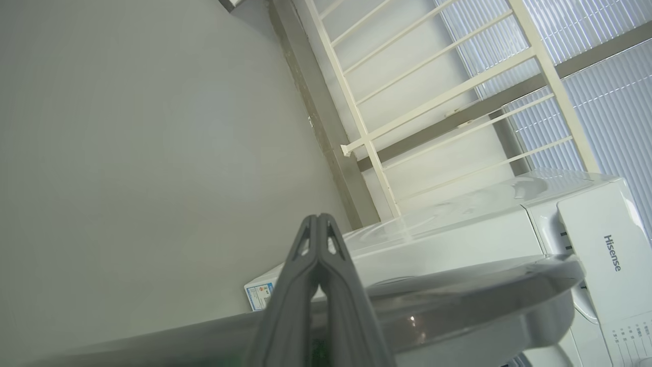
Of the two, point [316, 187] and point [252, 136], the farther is point [316, 187].
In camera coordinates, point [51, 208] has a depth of 43.8 cm.
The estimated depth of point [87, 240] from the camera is 46.2 cm.
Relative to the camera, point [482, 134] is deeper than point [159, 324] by 52.6 cm.
